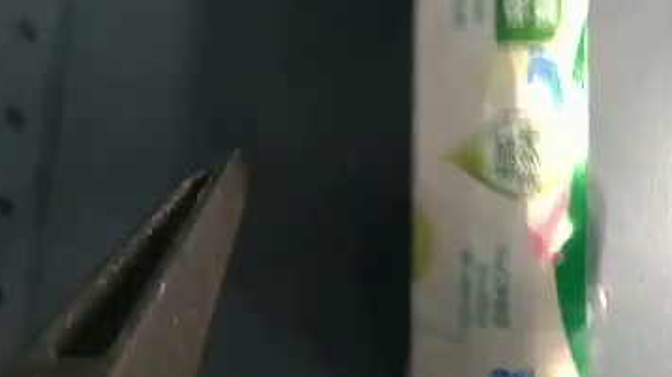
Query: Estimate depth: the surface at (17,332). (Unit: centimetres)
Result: Around 18.2 centimetres.
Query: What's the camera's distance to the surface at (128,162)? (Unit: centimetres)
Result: Roughly 18.5 centimetres from the viewpoint.
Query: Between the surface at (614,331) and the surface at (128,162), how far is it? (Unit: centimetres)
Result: approx 14.1 centimetres
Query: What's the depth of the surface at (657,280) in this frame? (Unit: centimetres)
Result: Its depth is about 14.7 centimetres.
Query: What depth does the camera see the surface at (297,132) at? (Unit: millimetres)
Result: Its depth is about 179 millimetres.
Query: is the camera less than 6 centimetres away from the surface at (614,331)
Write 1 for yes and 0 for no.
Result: 0
